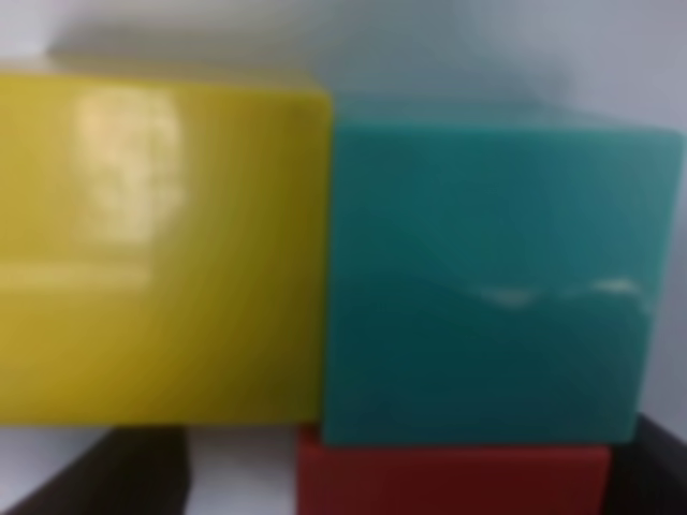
Q: Please identify which of the spot at x=275, y=68 and the yellow block seen at x=162, y=248 is nearest the camera.
A: The nearer one is the yellow block seen at x=162, y=248.
Q: Please identify which of the spot at x=208, y=108 and the spot at x=38, y=33 is nearest the camera.
A: The nearer one is the spot at x=208, y=108.
Q: Please identify which of the spot at x=149, y=46 and the spot at x=349, y=173 is nearest the camera.
A: The nearer one is the spot at x=349, y=173.
Q: How far does the camera sit from the red block seen at x=452, y=477? No need to be exact.
A: The red block seen at x=452, y=477 sits about 4 inches away.
Q: Next, the distance between the yellow block seen at x=162, y=248 and the red block seen at x=452, y=477. No need to be exact.
A: My estimate is 2 inches.
Q: At what distance from the camera does the spot at x=181, y=39 appear? No need to be exact.
A: The depth is 4 inches.
Q: Depth of the spot at x=595, y=476 from the viewer? No need to be exact.
A: It's 4 inches away.
